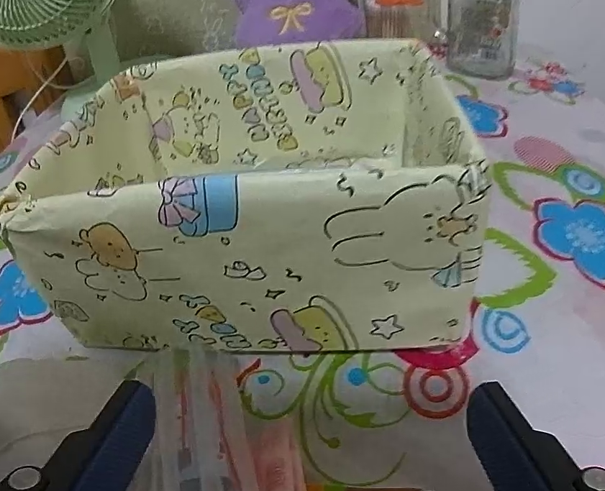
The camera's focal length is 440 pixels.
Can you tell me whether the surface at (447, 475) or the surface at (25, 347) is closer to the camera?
The closer one is the surface at (447, 475).
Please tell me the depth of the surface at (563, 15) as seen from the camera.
Its depth is about 0.485 m.
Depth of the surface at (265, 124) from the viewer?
Depth: 0.279 m.
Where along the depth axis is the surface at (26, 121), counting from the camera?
About 0.669 m.
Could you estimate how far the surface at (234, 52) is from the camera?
Maybe 0.255 m.
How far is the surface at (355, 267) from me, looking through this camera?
0.159 m or so.
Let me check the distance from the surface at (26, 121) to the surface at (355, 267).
Around 0.766 m, point to point.
